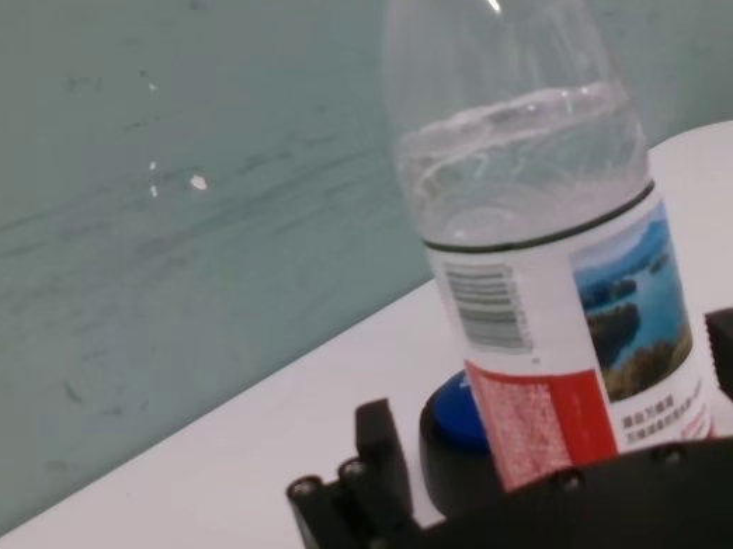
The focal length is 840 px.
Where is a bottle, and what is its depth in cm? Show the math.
Location: (534, 197)
Edges: (406, 194), (639, 125)
Size in the image = sqrt((639 - 406)^2 + (194 - 125)^2) = 243 px
Actual size ≈ 6.1 cm
Depth = focal length * actual size / size in the image = 840 * 6.1 / 243 = 21.1 cm
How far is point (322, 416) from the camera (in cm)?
43.8
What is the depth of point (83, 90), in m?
0.438
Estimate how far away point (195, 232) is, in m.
0.477
